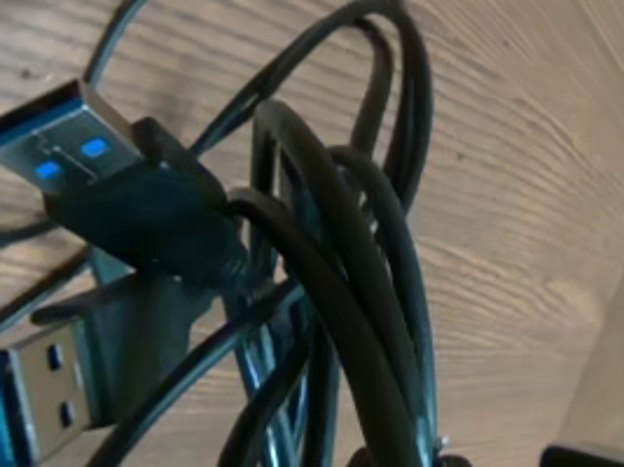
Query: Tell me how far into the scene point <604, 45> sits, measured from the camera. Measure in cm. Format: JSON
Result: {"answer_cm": 61.1}
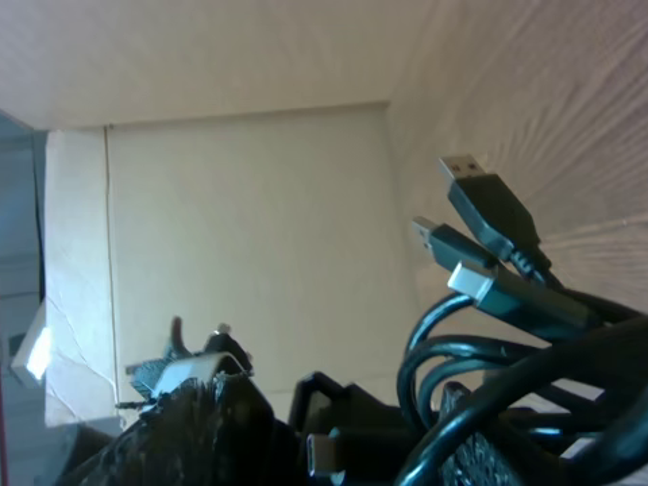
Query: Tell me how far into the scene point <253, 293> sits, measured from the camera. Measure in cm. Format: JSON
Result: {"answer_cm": 101.5}
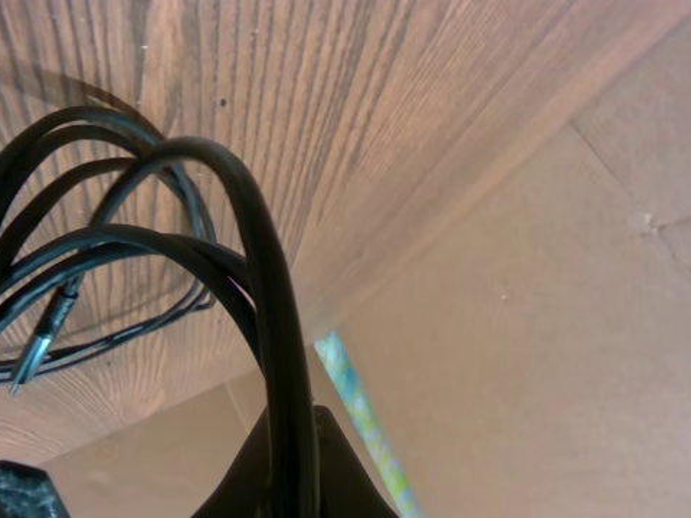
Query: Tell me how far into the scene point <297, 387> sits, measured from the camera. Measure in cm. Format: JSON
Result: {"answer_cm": 6.9}
